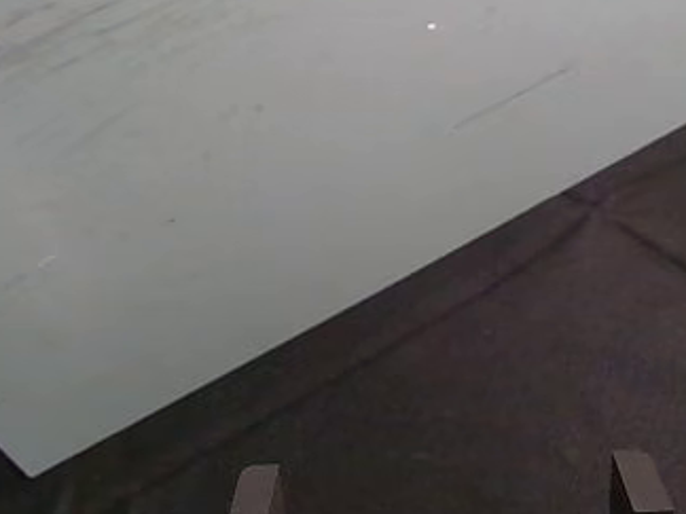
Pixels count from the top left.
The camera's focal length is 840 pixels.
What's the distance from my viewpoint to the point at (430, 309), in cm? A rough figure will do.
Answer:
Maybe 53 cm.
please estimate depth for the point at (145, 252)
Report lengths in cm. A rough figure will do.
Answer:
It's 68 cm away.
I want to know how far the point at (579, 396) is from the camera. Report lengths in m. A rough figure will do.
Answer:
0.41 m, roughly.
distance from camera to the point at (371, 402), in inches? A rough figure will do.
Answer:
Approximately 19 in.
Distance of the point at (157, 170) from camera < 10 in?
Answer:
Nope
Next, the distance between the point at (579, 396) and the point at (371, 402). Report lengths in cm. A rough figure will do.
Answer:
About 12 cm, straight-line.
